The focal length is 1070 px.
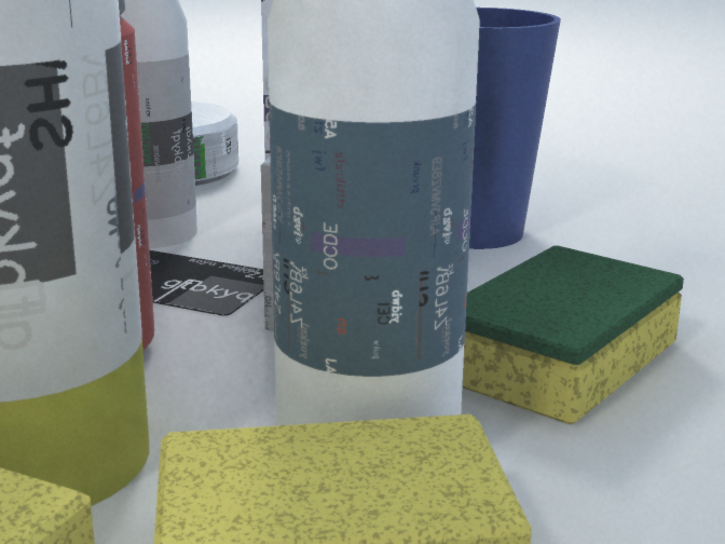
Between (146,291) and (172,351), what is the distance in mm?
29

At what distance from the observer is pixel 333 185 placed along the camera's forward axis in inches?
11.51

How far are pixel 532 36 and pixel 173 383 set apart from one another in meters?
0.23

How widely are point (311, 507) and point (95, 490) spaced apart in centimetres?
8.6

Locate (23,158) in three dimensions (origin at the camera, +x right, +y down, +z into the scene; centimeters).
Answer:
(-8.7, -2.9, 27.4)

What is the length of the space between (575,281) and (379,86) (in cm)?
16.2

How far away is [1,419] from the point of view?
297 mm

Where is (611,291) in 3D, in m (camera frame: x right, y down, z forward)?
(0.093, 0.007, 0.403)

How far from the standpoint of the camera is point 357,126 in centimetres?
28.5

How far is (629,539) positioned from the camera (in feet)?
1.00

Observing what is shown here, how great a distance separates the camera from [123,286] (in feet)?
1.02

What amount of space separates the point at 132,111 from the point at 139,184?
27 millimetres

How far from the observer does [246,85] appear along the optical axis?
2.971 feet

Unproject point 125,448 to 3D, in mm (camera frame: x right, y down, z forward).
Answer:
(-72, 54, 326)

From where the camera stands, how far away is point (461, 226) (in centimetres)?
31.0

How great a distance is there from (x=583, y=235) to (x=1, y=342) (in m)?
0.34

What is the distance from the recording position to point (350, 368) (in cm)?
31.1

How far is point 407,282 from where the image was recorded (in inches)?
11.90
